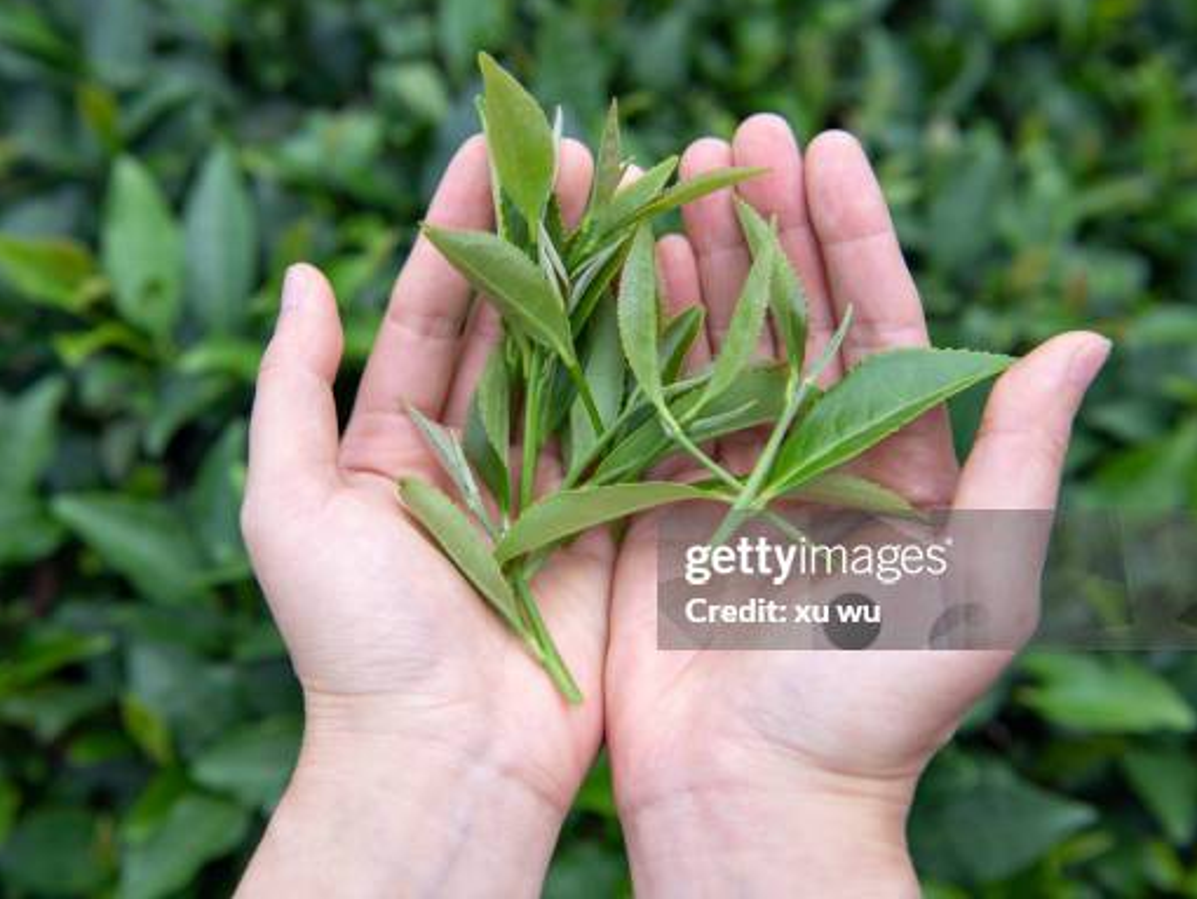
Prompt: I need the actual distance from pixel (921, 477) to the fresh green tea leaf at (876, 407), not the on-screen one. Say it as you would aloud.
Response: Thirty-one millimetres

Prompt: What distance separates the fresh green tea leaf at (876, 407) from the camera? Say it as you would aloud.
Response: Four hundred twenty-four millimetres

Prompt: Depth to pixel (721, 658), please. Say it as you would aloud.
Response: Four hundred thirty-eight millimetres

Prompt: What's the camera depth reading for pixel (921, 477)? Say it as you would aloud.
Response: Four hundred forty-six millimetres

